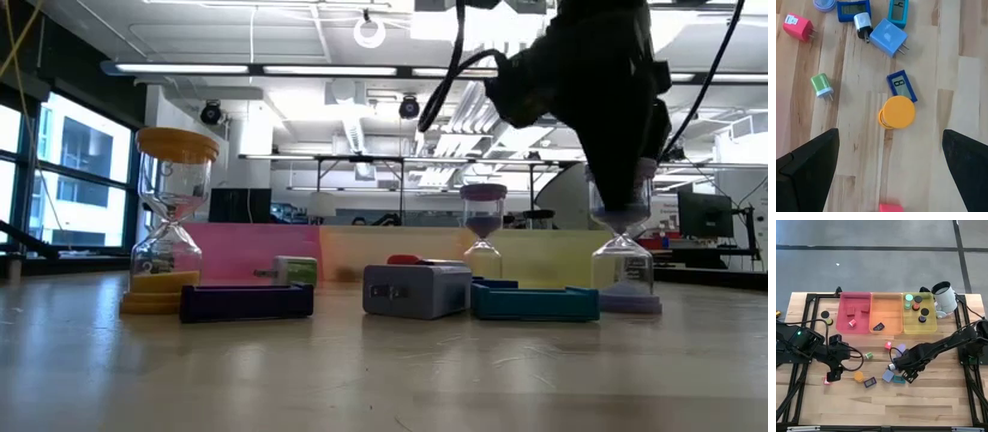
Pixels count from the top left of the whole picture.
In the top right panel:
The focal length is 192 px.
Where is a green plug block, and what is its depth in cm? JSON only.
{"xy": [821, 84], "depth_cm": 32.3}
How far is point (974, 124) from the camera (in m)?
0.356
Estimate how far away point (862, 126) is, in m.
0.347
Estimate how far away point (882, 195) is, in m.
0.334
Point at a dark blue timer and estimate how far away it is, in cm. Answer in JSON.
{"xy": [901, 86], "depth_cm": 34.6}
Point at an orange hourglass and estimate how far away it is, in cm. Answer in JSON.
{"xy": [896, 112], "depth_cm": 25.3}
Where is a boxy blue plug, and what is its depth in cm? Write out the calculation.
Position in the image: (887, 37)
Edges: (875, 28), (901, 46)
Size in the image = sqrt((901 - 875)^2 + (46 - 28)^2) = 32 px
Real size: about 5.8 cm
Depth = focal length * real size / size in the image = 192 * 5.8 / 32 = 34.8 cm
